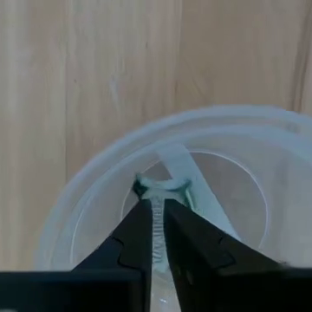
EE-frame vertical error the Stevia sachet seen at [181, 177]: Up: 0.7 centimetres.
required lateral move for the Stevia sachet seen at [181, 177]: Right.
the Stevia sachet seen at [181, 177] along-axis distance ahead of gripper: 1.4 centimetres.
